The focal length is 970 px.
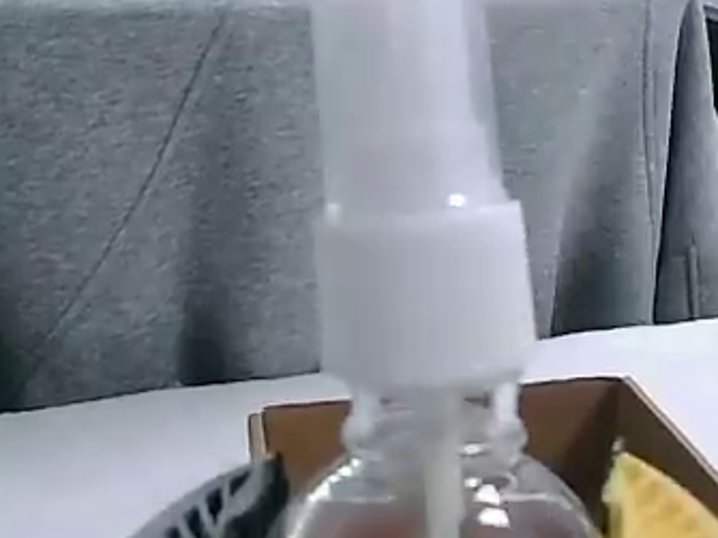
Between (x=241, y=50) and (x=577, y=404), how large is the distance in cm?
21.3

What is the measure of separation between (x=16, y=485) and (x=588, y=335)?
0.966ft

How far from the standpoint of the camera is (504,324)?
9.9cm

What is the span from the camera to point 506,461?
0.104 metres

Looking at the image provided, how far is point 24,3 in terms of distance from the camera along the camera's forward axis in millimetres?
429

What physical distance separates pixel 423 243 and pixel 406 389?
15mm

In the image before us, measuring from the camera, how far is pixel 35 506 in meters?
0.392

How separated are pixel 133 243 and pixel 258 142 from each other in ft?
0.253

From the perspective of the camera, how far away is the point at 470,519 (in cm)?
9.9

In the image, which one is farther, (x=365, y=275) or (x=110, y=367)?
(x=110, y=367)

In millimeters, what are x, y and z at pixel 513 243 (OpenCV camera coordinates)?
(16, -3, 100)

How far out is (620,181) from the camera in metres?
0.537

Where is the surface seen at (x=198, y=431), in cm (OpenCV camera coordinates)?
(-7.3, 7.4, 43.9)

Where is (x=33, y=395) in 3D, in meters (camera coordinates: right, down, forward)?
(-0.162, 0.063, 0.487)

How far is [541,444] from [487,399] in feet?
0.992

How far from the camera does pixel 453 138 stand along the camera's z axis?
96 mm

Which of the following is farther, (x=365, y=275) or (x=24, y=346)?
(x=24, y=346)

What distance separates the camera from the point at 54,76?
43.5 cm

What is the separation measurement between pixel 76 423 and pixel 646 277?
0.321 m

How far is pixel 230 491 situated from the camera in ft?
0.376
